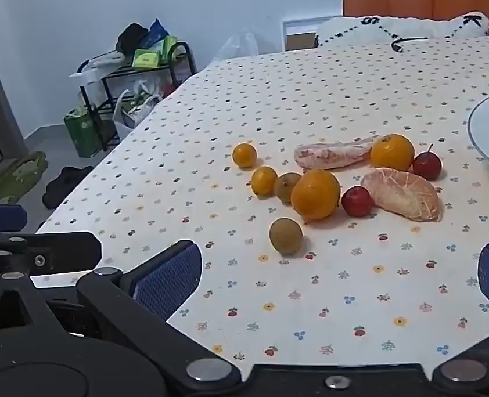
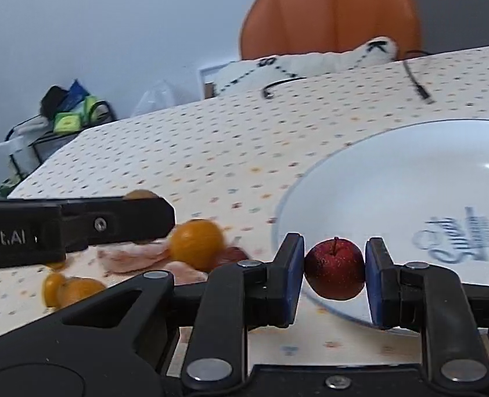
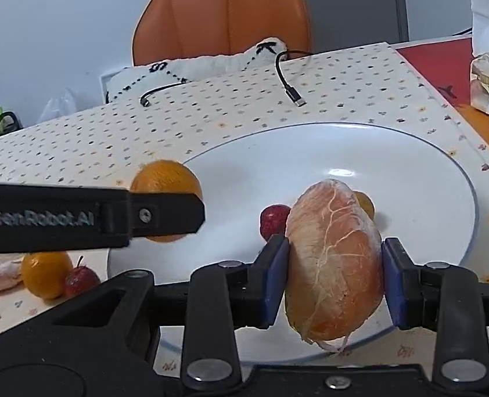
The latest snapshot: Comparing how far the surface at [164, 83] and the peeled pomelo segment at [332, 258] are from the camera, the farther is the surface at [164, 83].
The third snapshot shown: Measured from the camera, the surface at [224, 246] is 279 millimeters away.
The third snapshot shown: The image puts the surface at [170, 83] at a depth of 967 millimeters.
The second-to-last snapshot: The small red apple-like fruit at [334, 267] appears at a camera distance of 123 millimeters.
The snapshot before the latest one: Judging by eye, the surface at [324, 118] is 485 millimeters from the camera.
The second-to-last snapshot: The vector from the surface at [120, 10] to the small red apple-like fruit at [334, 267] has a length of 2018 millimeters.
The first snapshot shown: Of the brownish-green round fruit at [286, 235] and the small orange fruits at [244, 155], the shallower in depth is the brownish-green round fruit.
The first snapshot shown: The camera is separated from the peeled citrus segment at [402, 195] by 331 millimeters.
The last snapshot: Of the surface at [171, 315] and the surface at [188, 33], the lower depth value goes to the surface at [171, 315].
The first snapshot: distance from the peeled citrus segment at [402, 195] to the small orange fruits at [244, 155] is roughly 175 millimeters
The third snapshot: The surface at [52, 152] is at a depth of 526 millimeters.
